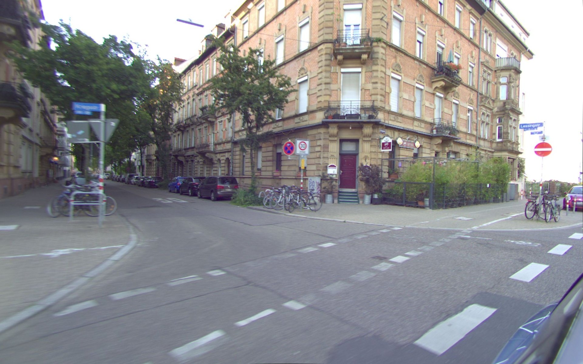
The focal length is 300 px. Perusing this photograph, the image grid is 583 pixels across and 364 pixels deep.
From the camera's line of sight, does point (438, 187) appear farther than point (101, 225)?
Yes

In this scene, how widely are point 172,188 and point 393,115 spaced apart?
2082cm

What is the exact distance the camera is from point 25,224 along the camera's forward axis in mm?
8413

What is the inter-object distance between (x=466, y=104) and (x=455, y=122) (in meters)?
2.23

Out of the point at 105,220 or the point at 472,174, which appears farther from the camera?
the point at 472,174

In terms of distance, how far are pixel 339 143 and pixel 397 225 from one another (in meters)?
8.01

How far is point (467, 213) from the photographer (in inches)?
523

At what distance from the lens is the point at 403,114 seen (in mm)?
18308

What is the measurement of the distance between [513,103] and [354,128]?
2019 cm

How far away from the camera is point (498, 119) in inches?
1116

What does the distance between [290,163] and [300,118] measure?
2.91 m

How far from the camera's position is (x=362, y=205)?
15.4 m

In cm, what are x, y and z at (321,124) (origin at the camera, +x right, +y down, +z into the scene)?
(193, -300, 1726)

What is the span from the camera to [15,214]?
10465mm

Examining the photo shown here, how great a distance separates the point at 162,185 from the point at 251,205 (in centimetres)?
2166

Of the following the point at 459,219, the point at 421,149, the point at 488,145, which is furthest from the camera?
the point at 488,145

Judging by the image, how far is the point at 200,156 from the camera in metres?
32.2

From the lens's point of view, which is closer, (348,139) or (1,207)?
(1,207)

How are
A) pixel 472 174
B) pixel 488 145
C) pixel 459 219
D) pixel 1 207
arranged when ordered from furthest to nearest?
1. pixel 488 145
2. pixel 472 174
3. pixel 1 207
4. pixel 459 219

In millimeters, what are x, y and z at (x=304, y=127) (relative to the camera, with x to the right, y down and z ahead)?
(1036, -3015, 18379)

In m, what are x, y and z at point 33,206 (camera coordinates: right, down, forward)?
(-11.25, 1.18, 13.37)

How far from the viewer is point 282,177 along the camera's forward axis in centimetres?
2063

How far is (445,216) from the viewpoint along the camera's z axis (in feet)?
39.6
